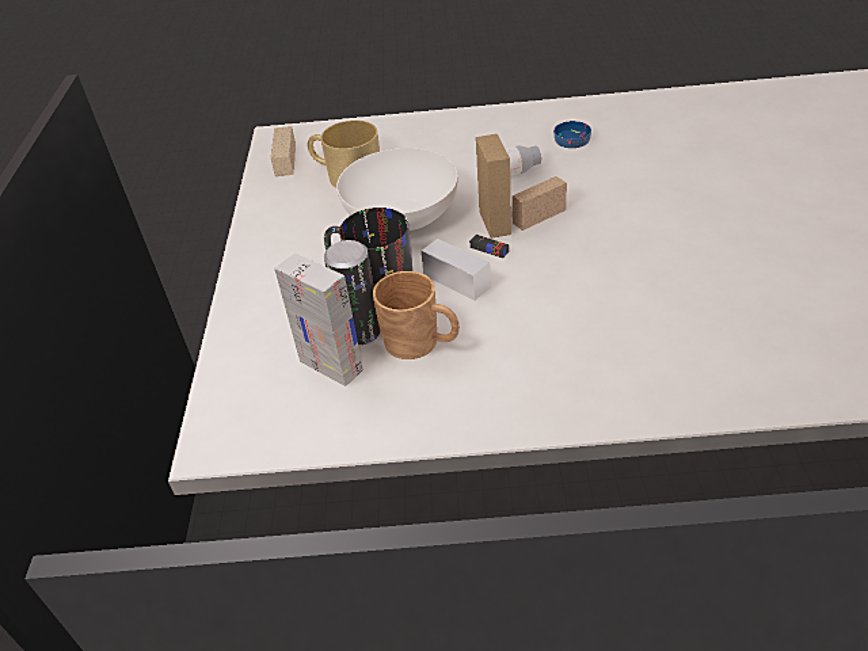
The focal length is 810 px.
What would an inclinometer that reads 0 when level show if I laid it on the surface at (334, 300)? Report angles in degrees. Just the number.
90

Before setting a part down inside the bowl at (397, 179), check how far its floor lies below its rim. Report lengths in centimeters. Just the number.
6

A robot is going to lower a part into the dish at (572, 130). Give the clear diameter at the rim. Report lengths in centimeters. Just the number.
6

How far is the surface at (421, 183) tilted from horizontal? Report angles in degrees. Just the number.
41

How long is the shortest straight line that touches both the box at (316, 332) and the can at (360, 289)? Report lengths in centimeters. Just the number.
2

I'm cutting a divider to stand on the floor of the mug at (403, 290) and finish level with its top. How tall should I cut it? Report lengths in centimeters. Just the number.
8

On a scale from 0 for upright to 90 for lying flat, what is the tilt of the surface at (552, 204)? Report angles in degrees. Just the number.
0

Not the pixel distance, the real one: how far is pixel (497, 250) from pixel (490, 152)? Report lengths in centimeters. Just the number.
14

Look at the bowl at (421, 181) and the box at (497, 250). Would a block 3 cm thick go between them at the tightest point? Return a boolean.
True

